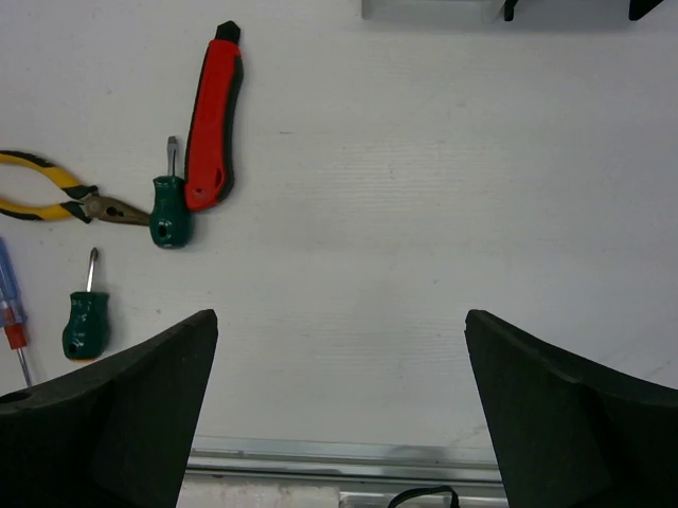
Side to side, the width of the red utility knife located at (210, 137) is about 32 millimeters.
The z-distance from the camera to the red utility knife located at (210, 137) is 335 millimeters.
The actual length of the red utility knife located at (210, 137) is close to 154 millimeters.
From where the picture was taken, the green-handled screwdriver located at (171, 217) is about 332 millimeters away.
